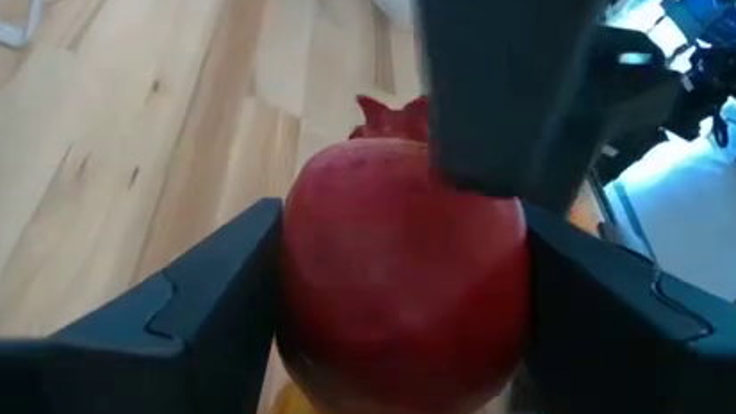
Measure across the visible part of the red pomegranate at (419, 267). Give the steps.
Actual span ≈ 3.7 cm
Endpoints: (280, 265), (528, 270)
Span in the image = √((528 - 280)² + (270 - 265)²) = 248 px
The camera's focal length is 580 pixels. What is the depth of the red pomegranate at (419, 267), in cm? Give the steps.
Distance = focal length · actual span / span in the image = 580 · 3.7 / 248 = 8.7 cm
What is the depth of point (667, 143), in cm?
85.3
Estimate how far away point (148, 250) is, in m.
0.294
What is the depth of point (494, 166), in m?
0.076
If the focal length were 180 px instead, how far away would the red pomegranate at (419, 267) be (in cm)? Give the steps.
Distance = focal length · actual span / span in the image = 180 · 3.7 / 248 = 2.7 cm
